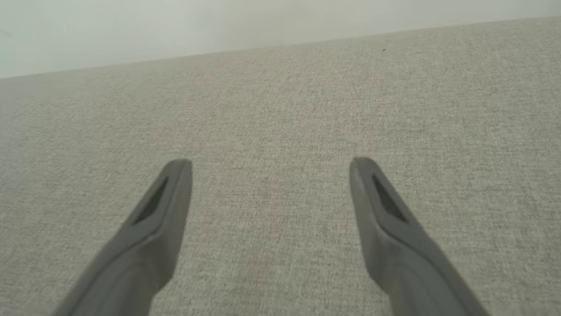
Depth of point [317, 74] from the viewer (mm)?
Point [317, 74] sits about 254 mm away.
For point [530, 14] and point [290, 143], whose distance to the camera is larger?
Point [530, 14], I'd say.
Is the camera more than 300 mm away from point [213, 128]?
No
How far is point [99, 138] from where the picture was taken (mm)?
About 241 mm from the camera.
does point [509, 44] exceed 500 mm in distance from the camera
No
